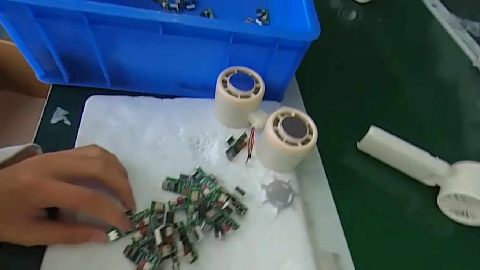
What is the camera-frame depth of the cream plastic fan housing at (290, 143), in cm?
31.0
